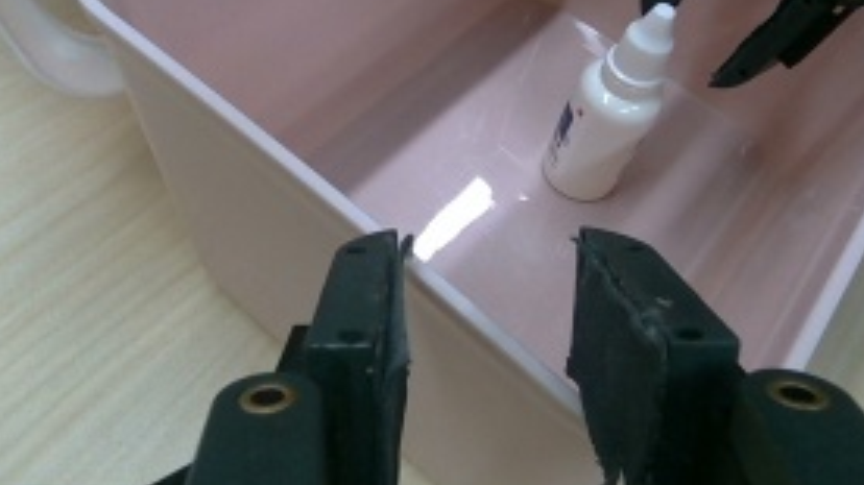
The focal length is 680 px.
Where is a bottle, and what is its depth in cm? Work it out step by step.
Position in the image: (612, 107)
Edge pixels: (579, 80), (653, 121)
Apparent span = √((653 − 579)² + (121 − 80)²) = 85 px
Actual span ≈ 2.8 cm
Depth = focal length × actual span ÷ apparent span = 680 × 2.8 ÷ 85 = 22.4 cm
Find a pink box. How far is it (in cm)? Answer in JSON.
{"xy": [358, 10], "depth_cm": 23.3}
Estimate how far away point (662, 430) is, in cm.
7.1
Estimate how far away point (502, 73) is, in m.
0.296
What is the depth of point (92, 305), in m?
0.227
